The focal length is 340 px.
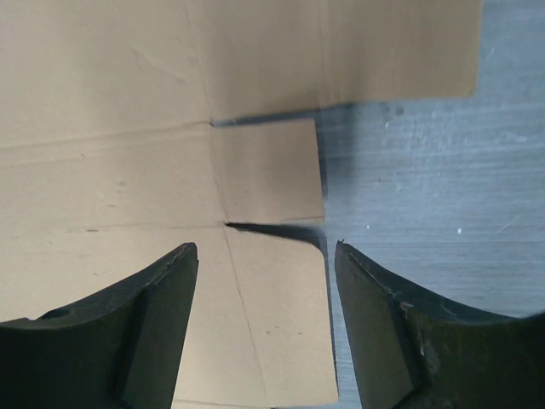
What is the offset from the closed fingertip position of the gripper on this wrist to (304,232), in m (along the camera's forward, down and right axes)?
(0.049, -0.004, 0.024)

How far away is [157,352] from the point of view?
0.322ft

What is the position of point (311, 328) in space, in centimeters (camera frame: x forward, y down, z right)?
(23.0, 8.3, 3.0)

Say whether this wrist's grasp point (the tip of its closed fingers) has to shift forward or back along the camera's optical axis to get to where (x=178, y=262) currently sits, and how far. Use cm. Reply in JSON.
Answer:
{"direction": "back", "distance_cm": 2.8}

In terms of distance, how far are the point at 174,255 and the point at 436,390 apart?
0.10m

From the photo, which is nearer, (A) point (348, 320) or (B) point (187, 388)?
(A) point (348, 320)

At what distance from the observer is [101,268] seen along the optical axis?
0.24 m

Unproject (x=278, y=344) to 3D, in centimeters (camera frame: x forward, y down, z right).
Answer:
(24.4, 10.0, 0.7)

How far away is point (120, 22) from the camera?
165 mm

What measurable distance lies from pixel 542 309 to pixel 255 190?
17.9 centimetres

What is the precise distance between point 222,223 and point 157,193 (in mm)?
44

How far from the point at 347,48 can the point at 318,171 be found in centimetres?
6.1

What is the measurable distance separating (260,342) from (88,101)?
19.5cm

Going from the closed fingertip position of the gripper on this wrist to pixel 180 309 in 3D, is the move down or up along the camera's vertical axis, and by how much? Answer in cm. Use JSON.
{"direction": "down", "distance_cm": 2.0}

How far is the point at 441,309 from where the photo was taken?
2.91 inches

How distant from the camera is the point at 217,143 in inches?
7.22

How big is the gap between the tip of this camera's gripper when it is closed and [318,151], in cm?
6.1

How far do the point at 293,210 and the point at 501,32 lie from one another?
12.4 centimetres

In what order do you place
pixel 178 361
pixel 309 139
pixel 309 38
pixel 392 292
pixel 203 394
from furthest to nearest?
pixel 203 394, pixel 309 139, pixel 309 38, pixel 178 361, pixel 392 292

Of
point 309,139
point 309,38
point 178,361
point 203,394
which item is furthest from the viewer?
point 203,394

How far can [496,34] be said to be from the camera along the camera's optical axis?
0.453 ft

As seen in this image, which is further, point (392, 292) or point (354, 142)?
point (354, 142)

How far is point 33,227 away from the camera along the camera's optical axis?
23.9 cm

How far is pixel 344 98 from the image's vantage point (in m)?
0.16

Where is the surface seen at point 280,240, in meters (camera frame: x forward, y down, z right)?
(0.203, 0.020, 0.008)

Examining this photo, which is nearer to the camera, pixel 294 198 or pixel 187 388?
pixel 294 198

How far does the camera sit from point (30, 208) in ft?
0.76
